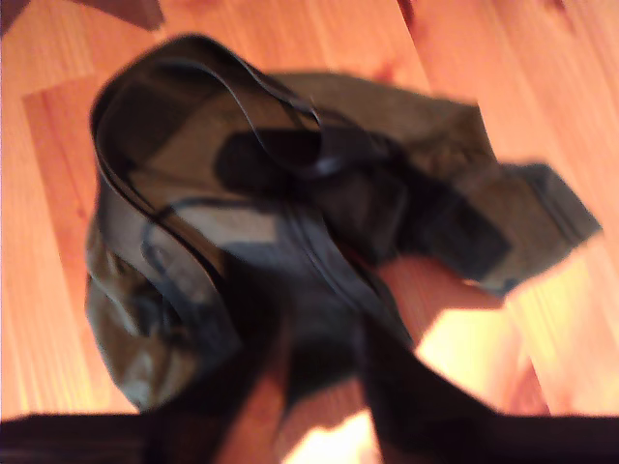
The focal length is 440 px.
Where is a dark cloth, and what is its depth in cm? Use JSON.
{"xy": [237, 171], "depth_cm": 22.8}
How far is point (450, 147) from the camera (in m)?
0.245
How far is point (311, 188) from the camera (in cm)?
22.6
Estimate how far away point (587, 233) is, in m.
0.223
